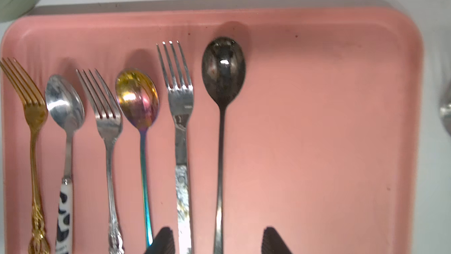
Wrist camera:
(1) gripper too close to the iridescent spoon near (x=136, y=94). which way should it move sideways, left or right?
Solution: Right
(2) Toward the pink tray near (x=321, y=136): must the iridescent spoon near (x=136, y=94) shift left or right in the frame?
Solution: Right
(3) Assess: does a 5 cm forward motion of the gripper take the fingertips past the pink tray near (x=321, y=136)? Yes or no?
Solution: No
(4) is the iridescent spoon near (x=136, y=94) down or up from the pink tray near (x=321, y=136) in the frame
Solution: Up
(5) fingertips short of the iridescent spoon near (x=136, y=94) after moving the gripper 30 cm forward? Yes or no?
Solution: No
